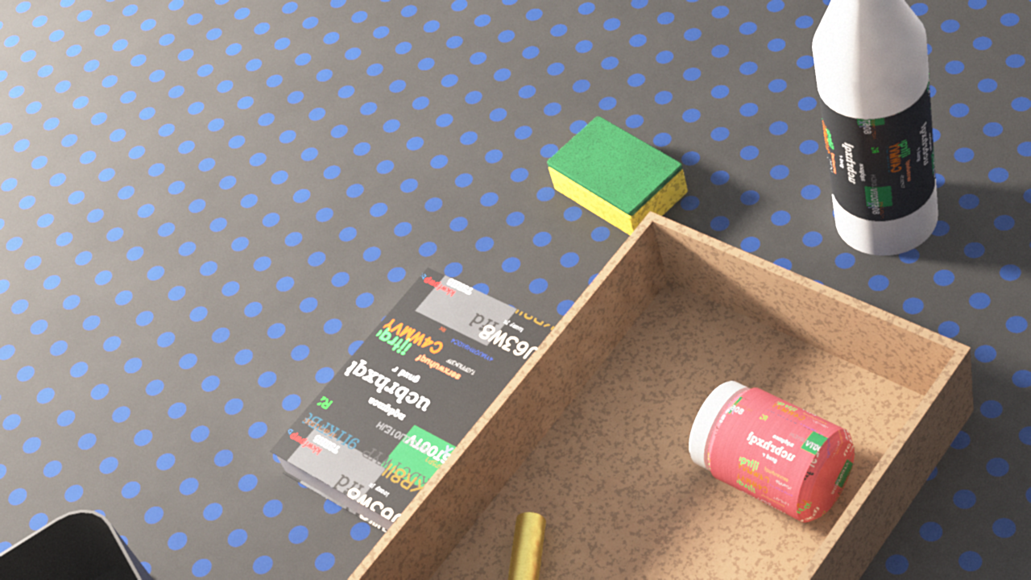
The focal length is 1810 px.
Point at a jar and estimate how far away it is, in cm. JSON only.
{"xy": [772, 450], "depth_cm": 118.7}
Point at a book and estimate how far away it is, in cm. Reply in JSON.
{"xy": [407, 397], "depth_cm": 132.8}
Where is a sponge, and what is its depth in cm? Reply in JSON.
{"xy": [617, 175], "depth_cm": 141.2}
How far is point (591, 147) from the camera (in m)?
1.436
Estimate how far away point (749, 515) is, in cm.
123.6
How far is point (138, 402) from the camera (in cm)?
142.4
